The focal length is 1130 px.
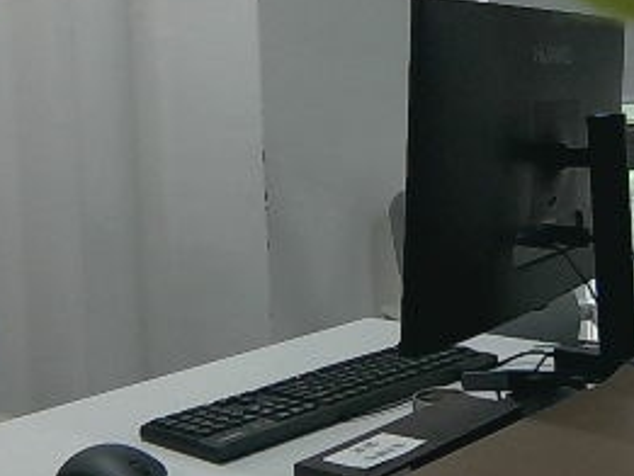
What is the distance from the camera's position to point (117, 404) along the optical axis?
4.620 ft

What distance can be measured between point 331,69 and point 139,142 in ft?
1.497

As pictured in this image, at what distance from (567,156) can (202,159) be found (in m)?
1.376

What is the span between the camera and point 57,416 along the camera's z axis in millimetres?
1364

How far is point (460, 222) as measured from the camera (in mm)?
1022

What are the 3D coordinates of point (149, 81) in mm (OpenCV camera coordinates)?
(-365, -346, 2536)

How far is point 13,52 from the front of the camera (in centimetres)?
268.2

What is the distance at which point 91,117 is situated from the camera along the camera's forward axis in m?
2.538

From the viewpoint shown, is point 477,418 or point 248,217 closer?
point 477,418

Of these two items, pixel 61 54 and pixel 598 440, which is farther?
pixel 61 54

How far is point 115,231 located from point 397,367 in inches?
50.91

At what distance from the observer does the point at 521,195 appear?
1.119 m

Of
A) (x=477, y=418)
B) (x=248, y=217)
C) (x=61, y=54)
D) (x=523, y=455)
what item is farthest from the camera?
(x=61, y=54)

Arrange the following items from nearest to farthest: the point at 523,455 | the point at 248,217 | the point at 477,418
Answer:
the point at 523,455 < the point at 477,418 < the point at 248,217

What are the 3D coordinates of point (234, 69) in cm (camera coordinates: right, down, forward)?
(-17.1, -35.2, 237.4)

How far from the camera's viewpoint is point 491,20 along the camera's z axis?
40.76 inches

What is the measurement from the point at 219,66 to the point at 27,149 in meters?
0.584

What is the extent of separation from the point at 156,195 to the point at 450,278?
5.319ft

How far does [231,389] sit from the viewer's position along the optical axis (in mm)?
1442

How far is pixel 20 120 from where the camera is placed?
2.721 meters

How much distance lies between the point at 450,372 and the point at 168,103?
1.288 m

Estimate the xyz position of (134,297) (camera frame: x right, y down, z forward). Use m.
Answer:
(-0.400, 0.129, 2.624)
